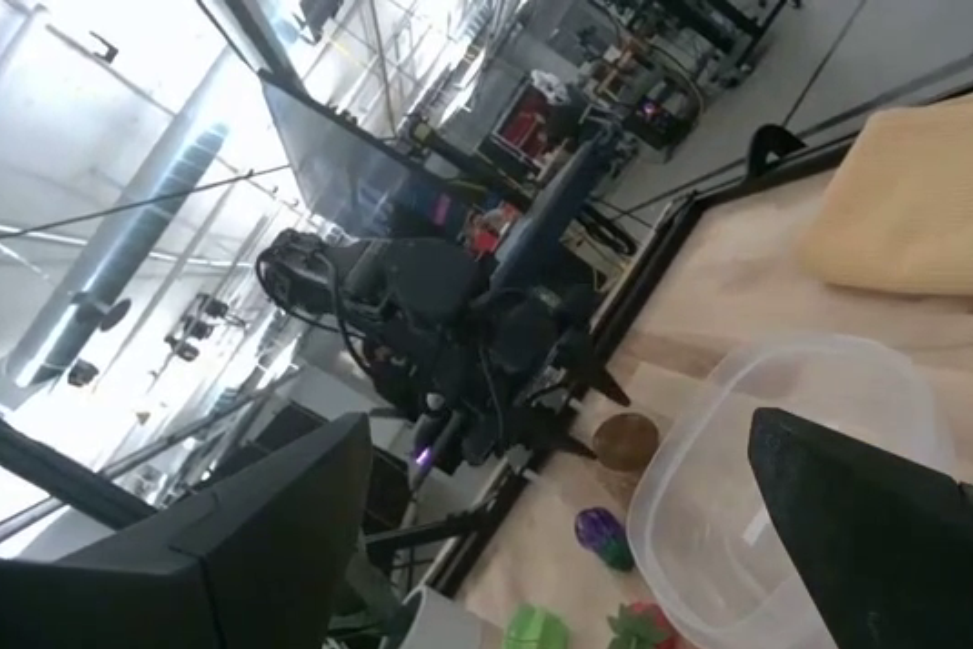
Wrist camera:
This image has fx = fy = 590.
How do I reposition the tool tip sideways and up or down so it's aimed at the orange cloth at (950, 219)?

Lining the jaws up with the orange cloth at (950, 219) requires a translation of 9.2 in right and 0.0 in up.

